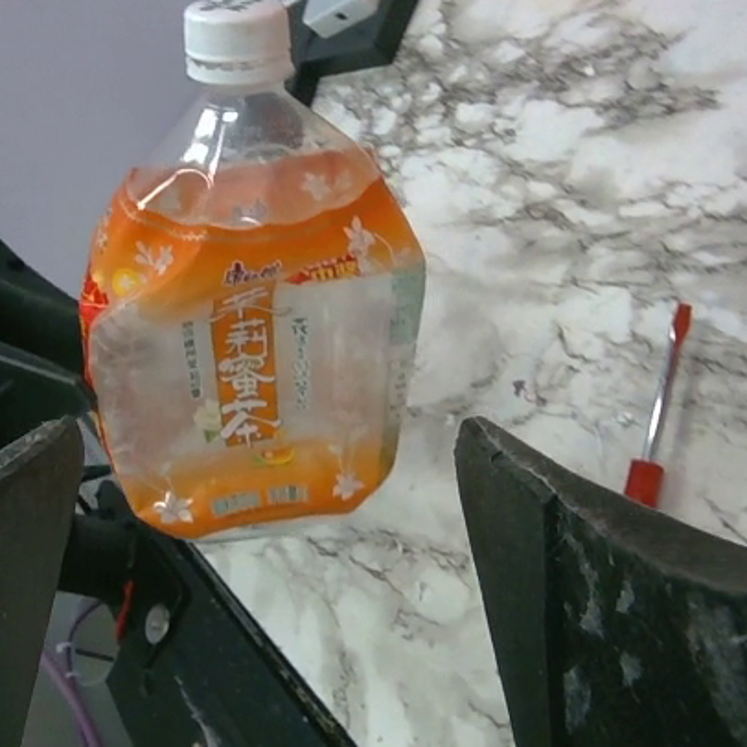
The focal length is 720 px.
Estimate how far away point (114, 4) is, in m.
0.76
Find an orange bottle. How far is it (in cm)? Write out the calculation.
Position in the image: (254, 295)
Endpoints: (94, 242), (420, 306)
Apparent size = √((420 - 94)² + (306 - 242)²) = 332 px
Physical size ≈ 11.3 cm
Distance = focal length × physical size / apparent size = 720 × 11.3 / 332 = 24.5 cm
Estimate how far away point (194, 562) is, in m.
0.55
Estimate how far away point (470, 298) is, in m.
0.43
